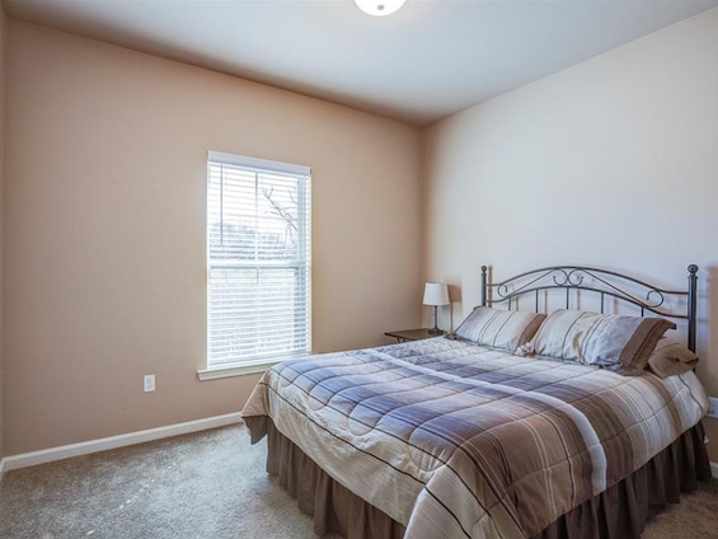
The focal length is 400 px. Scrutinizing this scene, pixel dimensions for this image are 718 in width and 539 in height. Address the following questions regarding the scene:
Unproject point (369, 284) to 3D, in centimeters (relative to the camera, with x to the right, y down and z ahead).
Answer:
(9, 14, 395)

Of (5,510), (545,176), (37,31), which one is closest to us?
(5,510)

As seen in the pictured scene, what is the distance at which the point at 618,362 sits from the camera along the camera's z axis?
7.29ft

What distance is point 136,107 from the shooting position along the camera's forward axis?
2.78 m

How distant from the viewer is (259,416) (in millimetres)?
2353

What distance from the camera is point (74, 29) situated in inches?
99.3

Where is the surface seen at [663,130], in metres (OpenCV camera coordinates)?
(1.90, -0.87, 2.60)

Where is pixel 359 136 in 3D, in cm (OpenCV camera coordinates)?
(-1, -128, 389)

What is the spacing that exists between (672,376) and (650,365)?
0.14m

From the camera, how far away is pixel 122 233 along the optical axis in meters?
2.73

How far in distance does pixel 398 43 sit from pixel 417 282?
2.33 m

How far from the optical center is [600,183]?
2.90m

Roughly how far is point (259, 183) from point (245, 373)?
5.04 feet

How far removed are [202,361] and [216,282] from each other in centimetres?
60

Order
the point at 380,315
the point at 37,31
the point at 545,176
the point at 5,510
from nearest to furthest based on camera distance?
the point at 5,510, the point at 37,31, the point at 545,176, the point at 380,315

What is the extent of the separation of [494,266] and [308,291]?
65.4 inches

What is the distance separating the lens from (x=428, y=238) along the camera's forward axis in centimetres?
427

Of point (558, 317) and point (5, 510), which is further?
point (558, 317)

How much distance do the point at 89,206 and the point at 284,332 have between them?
1.69 meters

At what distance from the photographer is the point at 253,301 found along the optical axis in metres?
3.27

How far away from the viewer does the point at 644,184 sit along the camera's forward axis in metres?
2.69

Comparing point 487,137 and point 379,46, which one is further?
point 487,137

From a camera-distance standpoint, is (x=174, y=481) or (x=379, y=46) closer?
(x=174, y=481)
